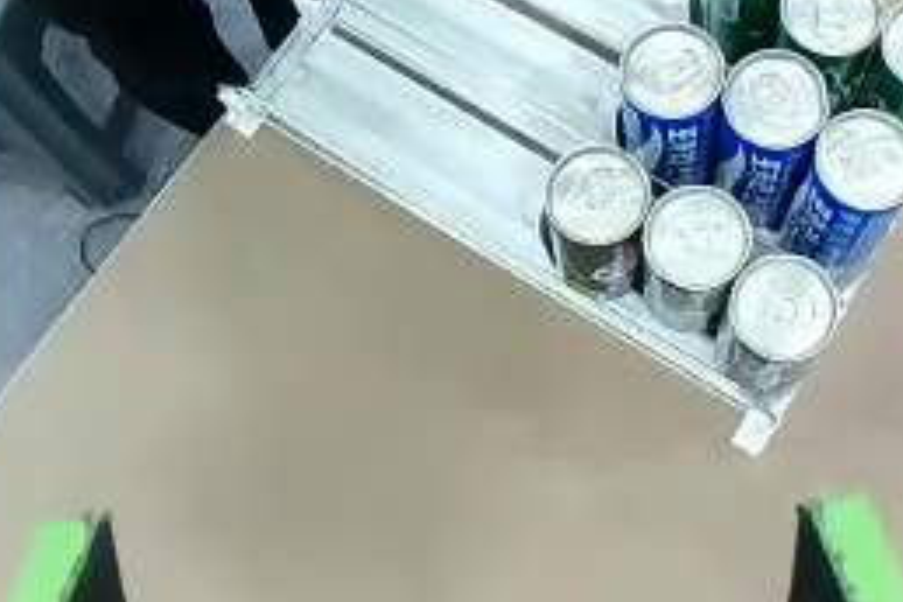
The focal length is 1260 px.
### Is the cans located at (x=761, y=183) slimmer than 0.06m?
Yes.

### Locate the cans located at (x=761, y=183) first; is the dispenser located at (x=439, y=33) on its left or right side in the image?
left

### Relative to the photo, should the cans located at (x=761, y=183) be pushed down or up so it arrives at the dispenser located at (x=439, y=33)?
up

